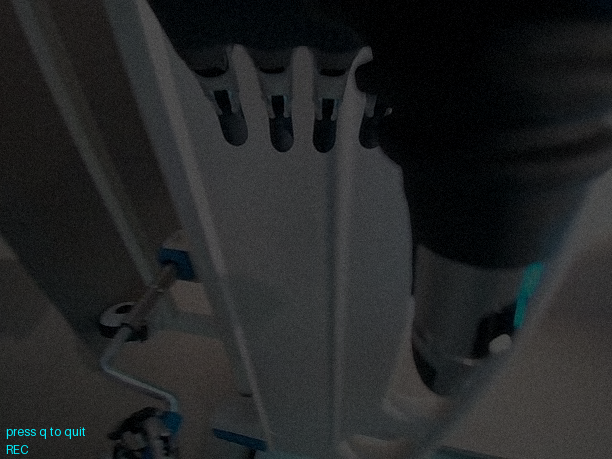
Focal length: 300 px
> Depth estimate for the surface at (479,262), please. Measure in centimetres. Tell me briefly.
6.2 cm from the camera.
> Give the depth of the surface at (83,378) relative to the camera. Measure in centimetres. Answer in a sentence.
Its depth is about 61.8 cm.
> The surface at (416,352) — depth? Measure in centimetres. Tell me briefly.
Close to 9.1 cm.
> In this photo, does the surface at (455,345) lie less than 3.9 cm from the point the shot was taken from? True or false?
false
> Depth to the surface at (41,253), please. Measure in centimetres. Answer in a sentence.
That's 51.9 cm.
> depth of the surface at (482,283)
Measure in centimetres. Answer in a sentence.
That's 6.5 cm.
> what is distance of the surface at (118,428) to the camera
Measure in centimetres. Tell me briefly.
About 30.6 cm from the camera.
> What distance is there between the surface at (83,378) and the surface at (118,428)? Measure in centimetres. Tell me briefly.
approx 42.4 cm
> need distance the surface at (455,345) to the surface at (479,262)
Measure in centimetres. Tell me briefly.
Looks like 2.8 cm.
